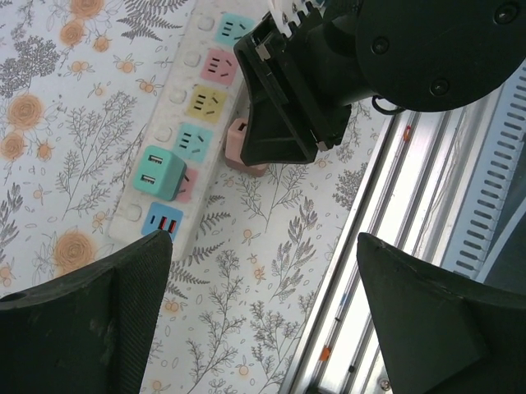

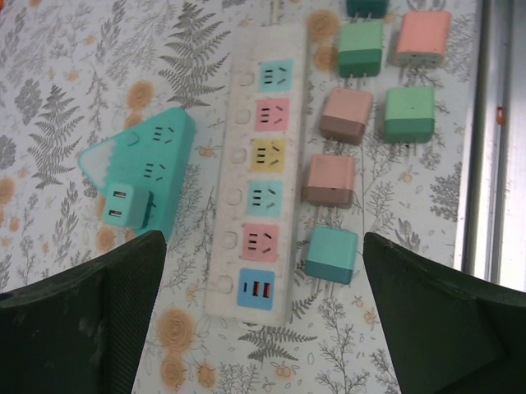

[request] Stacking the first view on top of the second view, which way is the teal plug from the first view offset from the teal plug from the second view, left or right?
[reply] Left
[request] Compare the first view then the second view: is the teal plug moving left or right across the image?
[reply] Right
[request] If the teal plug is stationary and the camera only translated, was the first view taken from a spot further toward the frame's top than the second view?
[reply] No
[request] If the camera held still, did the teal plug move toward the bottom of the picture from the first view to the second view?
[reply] Yes
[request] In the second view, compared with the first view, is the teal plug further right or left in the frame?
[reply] Right
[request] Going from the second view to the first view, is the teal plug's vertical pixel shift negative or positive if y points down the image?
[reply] Negative
